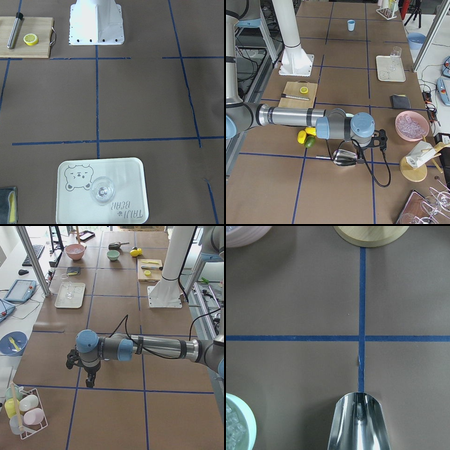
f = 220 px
point (234, 330) range from camera: 40.6 cm.
straight-line distance the empty metal scoop at (356, 424) to point (234, 330): 27.5 cm.
the empty metal scoop at (356, 424) depth from viewpoint: 33.6 cm.
point (271, 258) to point (259, 388) dist: 23.8 cm.
measured depth of point (341, 377): 36.8 cm.
viewer distance to point (442, 314): 34.7 cm.
